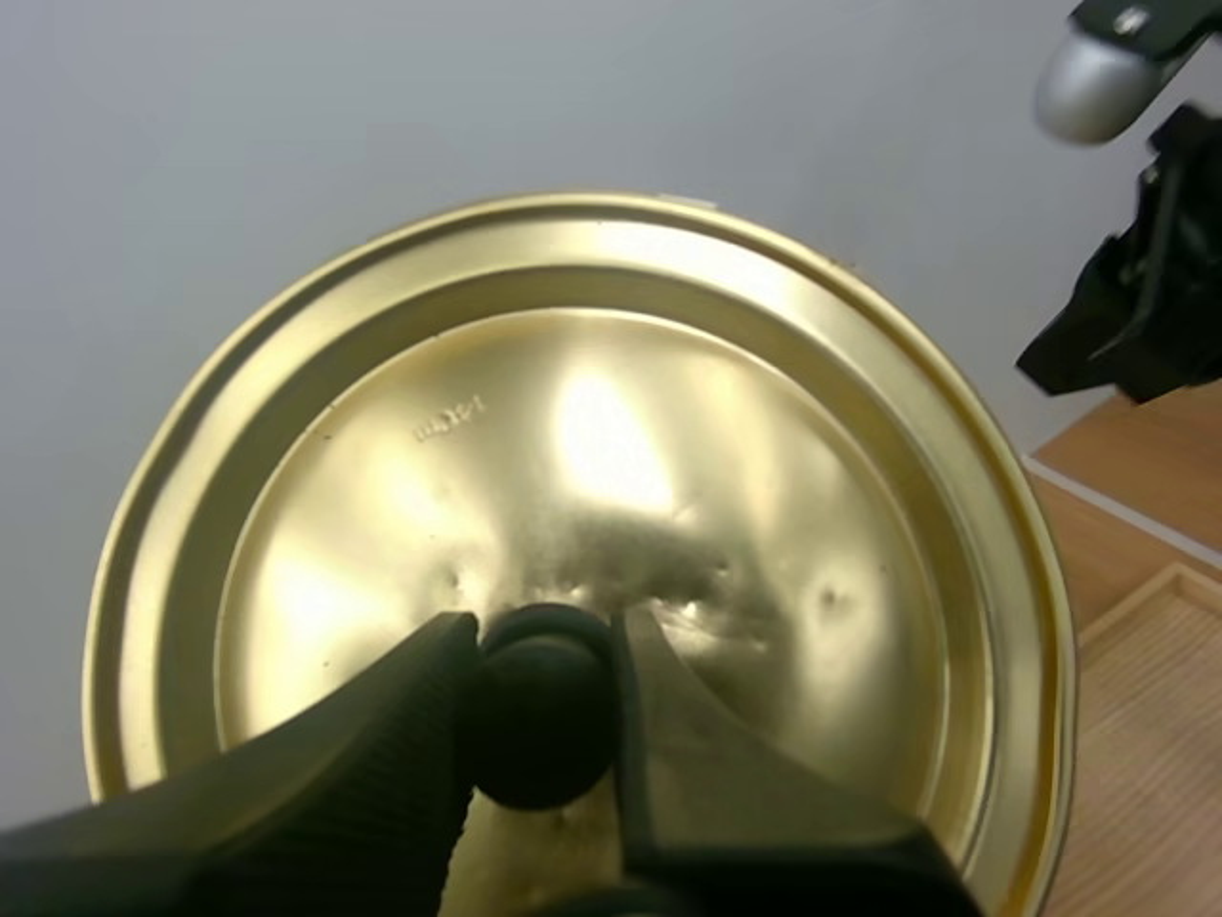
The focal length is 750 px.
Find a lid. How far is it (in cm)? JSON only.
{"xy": [600, 402], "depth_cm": 14.0}
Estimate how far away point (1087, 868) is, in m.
0.402
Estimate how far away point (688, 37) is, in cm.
34.9
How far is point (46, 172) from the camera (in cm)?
26.5
